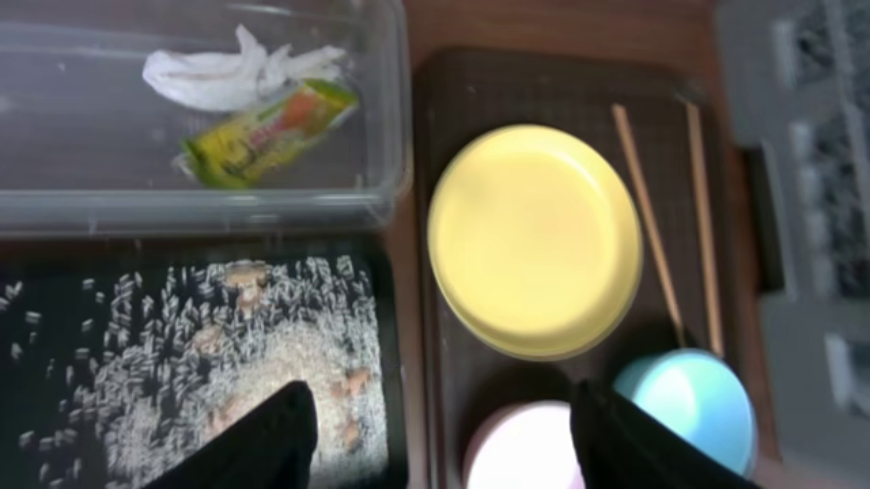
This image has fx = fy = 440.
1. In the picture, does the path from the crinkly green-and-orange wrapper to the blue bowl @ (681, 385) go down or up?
down
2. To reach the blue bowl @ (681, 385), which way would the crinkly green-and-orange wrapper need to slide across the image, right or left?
right
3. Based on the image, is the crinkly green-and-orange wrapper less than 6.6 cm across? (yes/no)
yes
